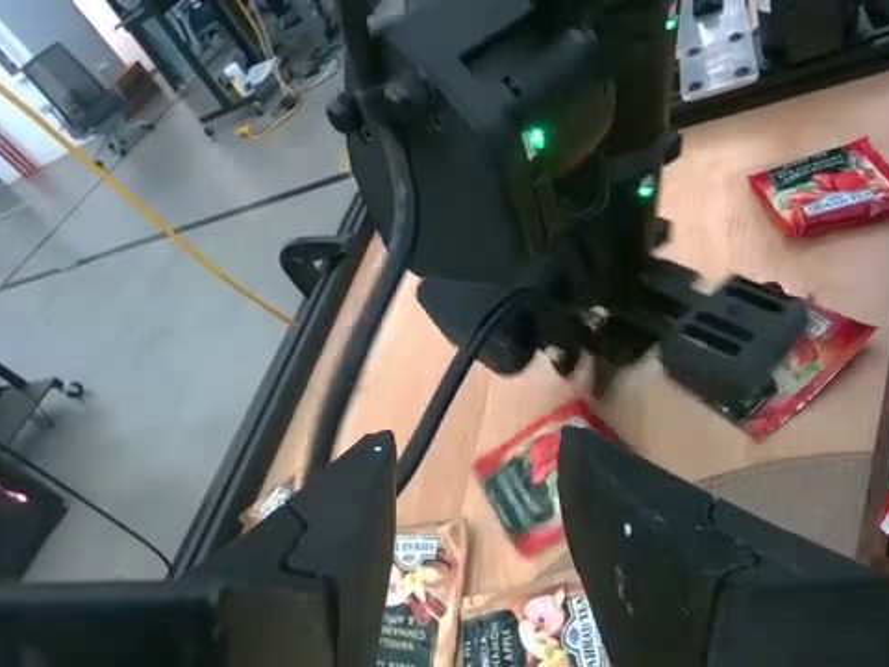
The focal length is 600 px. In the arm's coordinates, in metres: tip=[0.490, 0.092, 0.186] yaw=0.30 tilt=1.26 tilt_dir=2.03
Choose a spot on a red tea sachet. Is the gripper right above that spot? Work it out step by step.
Red tea sachet: at (838, 336)
Where the gripper would land: below the picture
Error right in the picture ≈ 0.125 m
Error up in the picture ≈ 0.143 m
Picture right, in the arm's axes = (cos(yaw), sin(yaw)) = (cos(0.30), sin(0.30)) = (0.955, 0.296)
Picture up, in the arm's axes = (-sin(yaw), cos(yaw)) = (-0.296, 0.955)
Move = error right · picture right + error up · picture up = 0.125 · (0.955, 0.296) + 0.143 · (-0.296, 0.955) = (0.077, 0.174) m
Goal = tip + move = (0.490, 0.092) + (0.077, 0.174) = (0.567, 0.266) m
Length of the move = √(0.077² + 0.174²) = 0.190 m
Lined up (within 0.02 m)? 0.190 ≥ 0.02, so no
